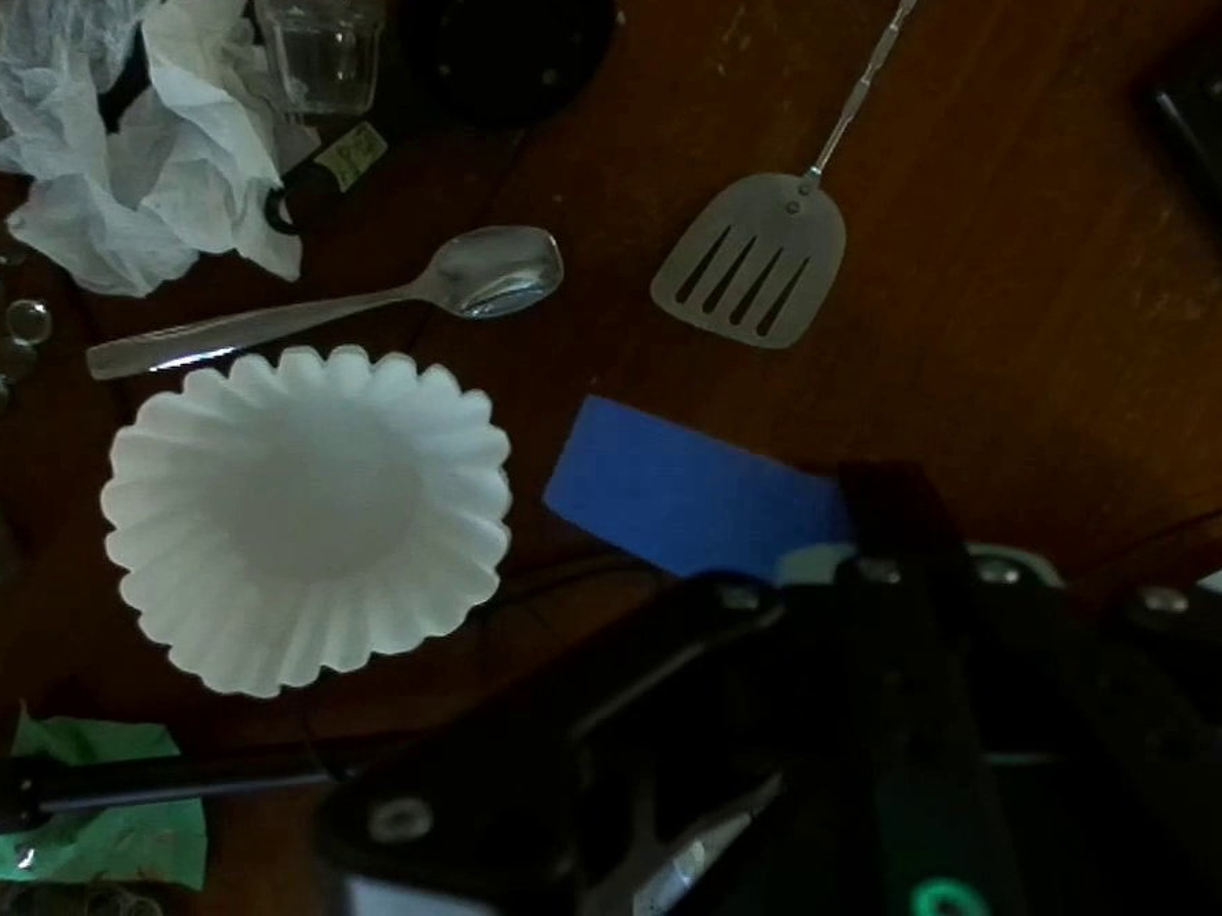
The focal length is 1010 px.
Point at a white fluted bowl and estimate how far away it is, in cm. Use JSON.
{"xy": [308, 495], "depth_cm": 45.3}
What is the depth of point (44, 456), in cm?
44.3
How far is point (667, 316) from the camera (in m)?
0.472
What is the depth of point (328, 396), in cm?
41.9
